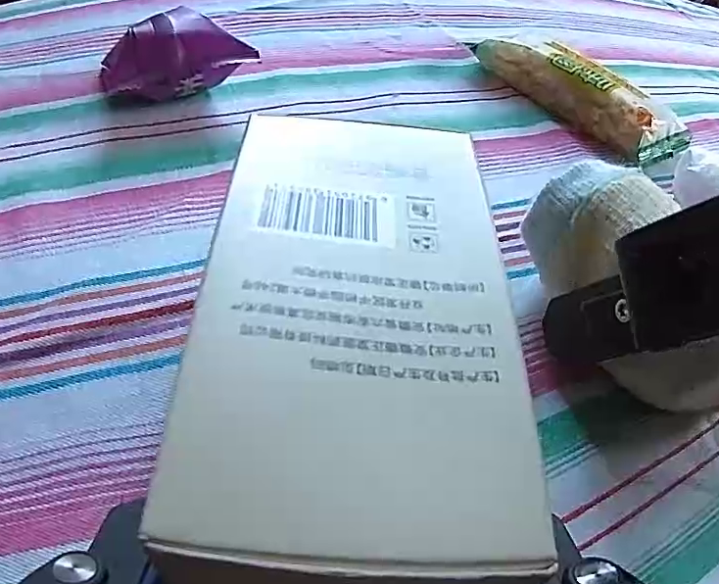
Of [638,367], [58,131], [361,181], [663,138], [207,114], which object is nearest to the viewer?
[361,181]

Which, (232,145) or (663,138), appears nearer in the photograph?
(232,145)

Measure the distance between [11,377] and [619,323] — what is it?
144mm

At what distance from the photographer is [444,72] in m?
0.272

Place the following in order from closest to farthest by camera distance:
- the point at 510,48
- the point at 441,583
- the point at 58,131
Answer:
the point at 441,583 → the point at 58,131 → the point at 510,48

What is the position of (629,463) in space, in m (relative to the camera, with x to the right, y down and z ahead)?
(0.068, 0.043, 0.135)

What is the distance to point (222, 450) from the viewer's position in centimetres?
7.3

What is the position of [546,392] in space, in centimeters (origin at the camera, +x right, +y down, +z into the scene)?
(4.8, 2.6, 14.7)

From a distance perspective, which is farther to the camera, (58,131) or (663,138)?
(663,138)

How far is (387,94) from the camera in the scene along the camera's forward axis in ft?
0.808

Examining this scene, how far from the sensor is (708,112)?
30.9cm

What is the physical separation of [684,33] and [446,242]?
1.535 feet

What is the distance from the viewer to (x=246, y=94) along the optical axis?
9.04 inches

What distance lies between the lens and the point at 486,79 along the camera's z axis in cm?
27.3

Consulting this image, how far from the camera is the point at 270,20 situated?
0.944 feet

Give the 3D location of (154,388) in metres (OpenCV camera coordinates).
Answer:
(-0.047, 0.022, 0.131)

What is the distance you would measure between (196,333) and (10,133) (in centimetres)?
16.4

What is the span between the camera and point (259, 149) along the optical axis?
11.7 centimetres

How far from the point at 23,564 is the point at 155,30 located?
18.1 cm

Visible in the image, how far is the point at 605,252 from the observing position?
144 mm

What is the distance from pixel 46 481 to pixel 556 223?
0.138 metres

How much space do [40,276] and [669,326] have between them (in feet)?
0.492

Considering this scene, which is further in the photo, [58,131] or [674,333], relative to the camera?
[58,131]
